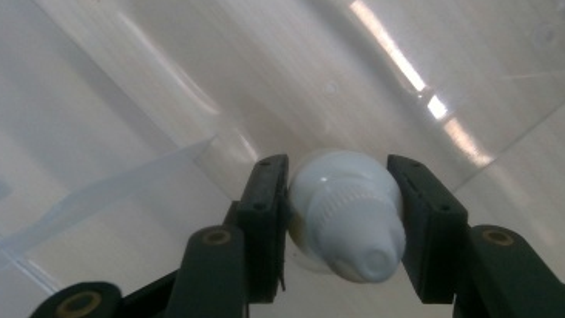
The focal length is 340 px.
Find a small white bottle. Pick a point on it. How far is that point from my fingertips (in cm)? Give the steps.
Where the fingertips would meet: at (331, 178), depth: about 11.2 cm
Small white bottle: at (348, 232), depth: about 7.2 cm
Forward = object depth - fingertip depth = 7.2 - 11.2 = -4.0 cm
Right of the fingertips: about 0.0 cm
Down from the fingertips: about 0.9 cm
Straight-line distance = sqrt(forward^2 + right^2 + down^2) = sqrt((-4.0)^2 + 0.0^2 + 0.9^2) = 4.1 cm
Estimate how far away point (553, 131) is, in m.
0.147
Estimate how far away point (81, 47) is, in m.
0.144
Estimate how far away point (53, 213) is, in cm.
16.2
